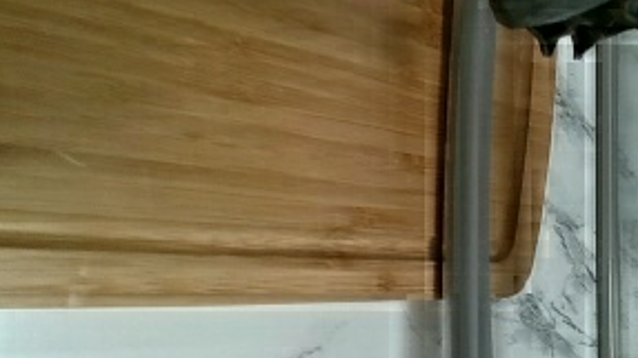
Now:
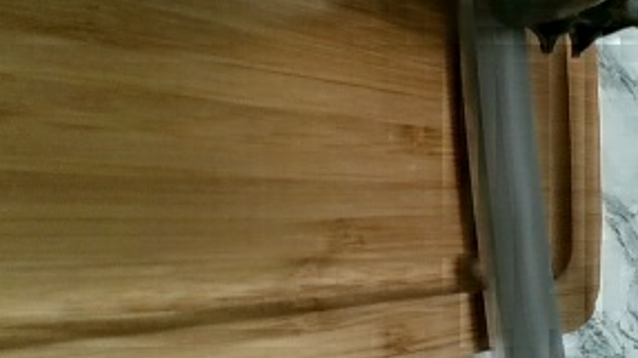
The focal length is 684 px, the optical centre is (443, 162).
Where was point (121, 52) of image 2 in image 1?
[252, 106]
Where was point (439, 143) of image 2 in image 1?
[428, 166]
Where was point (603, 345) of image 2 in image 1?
[537, 315]
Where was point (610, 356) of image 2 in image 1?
[542, 324]
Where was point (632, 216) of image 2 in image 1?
[576, 228]
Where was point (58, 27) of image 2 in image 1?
[223, 92]
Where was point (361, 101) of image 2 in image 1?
[381, 137]
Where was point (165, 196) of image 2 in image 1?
[266, 185]
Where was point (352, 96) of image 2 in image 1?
[376, 135]
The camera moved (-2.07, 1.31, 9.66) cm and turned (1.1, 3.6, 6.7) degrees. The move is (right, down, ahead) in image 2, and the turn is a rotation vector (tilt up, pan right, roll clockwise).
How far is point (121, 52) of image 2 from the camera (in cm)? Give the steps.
Same point in image 1: (252, 106)
Lens distortion: small
Without the rotation = (252, 106) rotated by (-1.1, -3.6, -6.7) degrees = (201, 144)
Shift in y = 144 − 52 = 92 px
Pixels from centre = 144 − 162 = -18 px
Depth = (focal length × move down − pixels from centre × move ahead) ÷ shift = (684 × 1.31 − (-18) × 9.66) ÷ 92 = (896.04 − (-173.88)) ÷ 92 = 1069.92 ÷ 92 = 11.6 cm
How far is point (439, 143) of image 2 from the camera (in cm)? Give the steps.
Same point in image 1: (428, 166)
Lens distortion: small
Without the rotation = (428, 166) rotated by (-1.1, -3.6, -6.7) degrees = (386, 183)
Shift in x = 386 − 439 = -53 px
Pixels from centre = 386 − 443 = -57 px
Depth = (focal length × move right − pixels from centre × move ahead) ÷ shift = (684 × (-2.07) − (-57) × 9.66) ÷ (-53) = (-1415.88 − (-550.62)) ÷ (-53) = -865.26 ÷ (-53) = 16.3 cm
